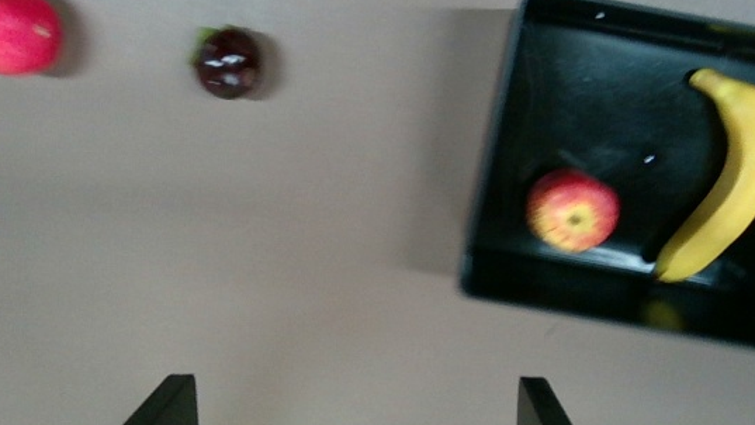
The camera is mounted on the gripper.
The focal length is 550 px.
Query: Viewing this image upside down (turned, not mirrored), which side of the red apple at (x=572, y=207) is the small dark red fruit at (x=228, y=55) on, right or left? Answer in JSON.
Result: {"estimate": "right"}
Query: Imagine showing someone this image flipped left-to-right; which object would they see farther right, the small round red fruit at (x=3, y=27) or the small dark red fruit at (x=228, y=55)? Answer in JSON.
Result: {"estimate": "the small round red fruit"}
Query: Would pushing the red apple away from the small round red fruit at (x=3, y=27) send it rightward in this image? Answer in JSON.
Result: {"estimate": "yes"}
